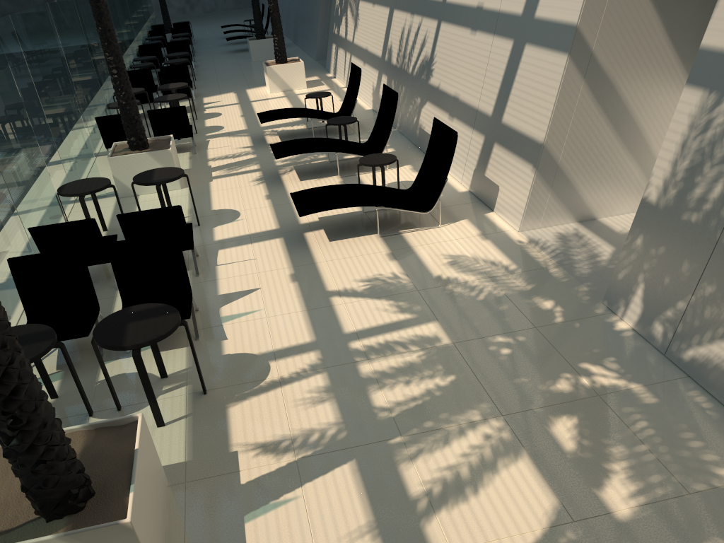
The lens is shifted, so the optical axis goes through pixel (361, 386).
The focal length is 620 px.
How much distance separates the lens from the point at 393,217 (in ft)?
27.7

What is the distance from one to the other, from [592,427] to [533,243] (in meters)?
3.43

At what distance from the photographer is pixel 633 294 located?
5.69 m

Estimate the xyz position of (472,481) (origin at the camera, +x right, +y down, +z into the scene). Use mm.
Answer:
(770, 661, 4292)

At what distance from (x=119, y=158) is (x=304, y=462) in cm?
748

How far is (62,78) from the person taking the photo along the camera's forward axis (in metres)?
9.17

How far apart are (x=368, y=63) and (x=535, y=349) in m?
11.3

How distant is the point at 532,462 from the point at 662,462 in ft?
2.89

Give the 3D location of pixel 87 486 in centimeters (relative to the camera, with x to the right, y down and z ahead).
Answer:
(-158, 58, 355)

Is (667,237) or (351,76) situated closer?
(667,237)

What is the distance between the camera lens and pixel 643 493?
13.4ft

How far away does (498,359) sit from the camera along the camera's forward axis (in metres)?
5.47

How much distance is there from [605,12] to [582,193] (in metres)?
1.92

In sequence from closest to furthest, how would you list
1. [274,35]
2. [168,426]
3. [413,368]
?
[168,426]
[413,368]
[274,35]

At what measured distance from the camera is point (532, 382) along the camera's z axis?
16.9ft

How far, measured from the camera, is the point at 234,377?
18.3 ft

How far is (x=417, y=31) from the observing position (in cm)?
1107

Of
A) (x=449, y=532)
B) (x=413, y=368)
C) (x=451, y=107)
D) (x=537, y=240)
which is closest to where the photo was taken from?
(x=449, y=532)

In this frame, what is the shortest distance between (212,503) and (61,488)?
1.15 meters

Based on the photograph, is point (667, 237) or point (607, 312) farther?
point (607, 312)

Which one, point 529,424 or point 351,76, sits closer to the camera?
point 529,424

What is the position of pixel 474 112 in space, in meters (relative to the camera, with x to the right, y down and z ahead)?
(1.62, -3.92, 8.85)

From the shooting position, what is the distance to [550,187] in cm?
745
